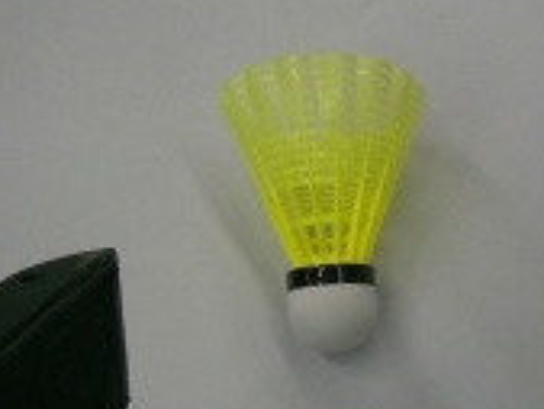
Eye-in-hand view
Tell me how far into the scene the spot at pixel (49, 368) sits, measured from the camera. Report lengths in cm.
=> 7.7 centimeters
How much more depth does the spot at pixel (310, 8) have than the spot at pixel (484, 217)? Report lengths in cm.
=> 6.4 centimeters
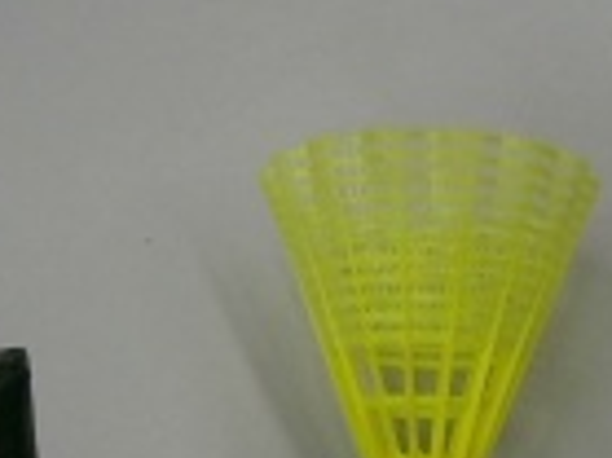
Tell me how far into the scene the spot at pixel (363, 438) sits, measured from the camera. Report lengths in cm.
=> 16.8 centimeters
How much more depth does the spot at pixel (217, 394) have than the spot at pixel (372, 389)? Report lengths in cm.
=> 3.5 centimeters
